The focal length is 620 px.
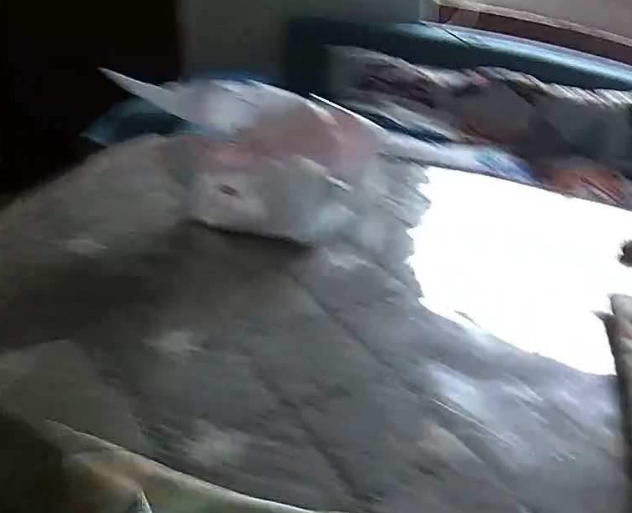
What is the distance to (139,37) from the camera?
82.62 inches

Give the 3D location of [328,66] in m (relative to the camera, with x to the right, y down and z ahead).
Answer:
(0.050, -0.541, 1.716)

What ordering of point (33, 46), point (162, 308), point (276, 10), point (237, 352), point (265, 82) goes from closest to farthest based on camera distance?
point (237, 352) < point (162, 308) < point (265, 82) < point (276, 10) < point (33, 46)

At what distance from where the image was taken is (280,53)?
5.862 feet

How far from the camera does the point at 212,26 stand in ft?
6.274

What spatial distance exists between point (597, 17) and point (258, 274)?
228.5cm

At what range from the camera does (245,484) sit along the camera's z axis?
0.659 ft

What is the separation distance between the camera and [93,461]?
0.627ft

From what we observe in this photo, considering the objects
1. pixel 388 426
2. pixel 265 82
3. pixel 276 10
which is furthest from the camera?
pixel 276 10

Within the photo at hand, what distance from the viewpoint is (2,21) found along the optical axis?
6.958ft

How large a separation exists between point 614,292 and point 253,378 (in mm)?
248

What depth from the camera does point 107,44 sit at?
7.036ft

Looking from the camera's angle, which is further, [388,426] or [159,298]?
[159,298]

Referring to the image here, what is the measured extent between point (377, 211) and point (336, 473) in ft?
0.842

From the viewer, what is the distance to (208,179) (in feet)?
1.275

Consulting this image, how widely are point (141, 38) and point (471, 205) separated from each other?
1931 millimetres

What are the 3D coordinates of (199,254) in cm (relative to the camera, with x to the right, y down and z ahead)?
(-6.7, -0.1, 36.0)

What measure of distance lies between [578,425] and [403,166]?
0.339 metres

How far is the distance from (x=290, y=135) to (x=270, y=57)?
1619 mm

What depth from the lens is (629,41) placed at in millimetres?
1854

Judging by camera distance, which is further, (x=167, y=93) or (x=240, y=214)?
(x=240, y=214)

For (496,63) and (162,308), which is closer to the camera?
(162,308)

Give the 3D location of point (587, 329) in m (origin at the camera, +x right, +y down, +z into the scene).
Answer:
(0.151, 0.033, 0.320)
